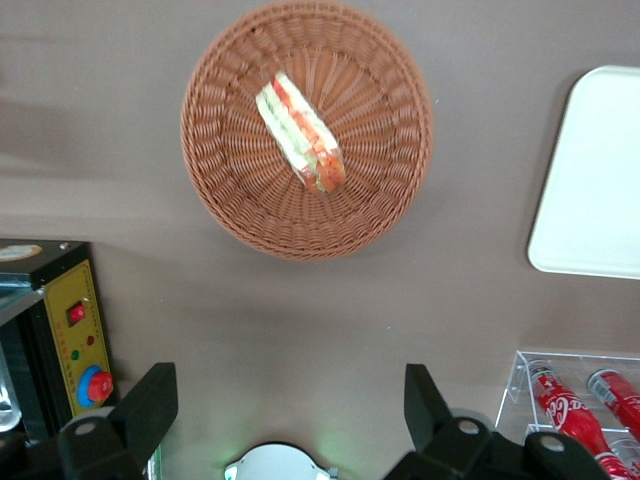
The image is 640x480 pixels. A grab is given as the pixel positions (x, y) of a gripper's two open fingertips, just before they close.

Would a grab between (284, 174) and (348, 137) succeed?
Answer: Yes

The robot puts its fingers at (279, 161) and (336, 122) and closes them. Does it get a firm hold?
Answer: Yes

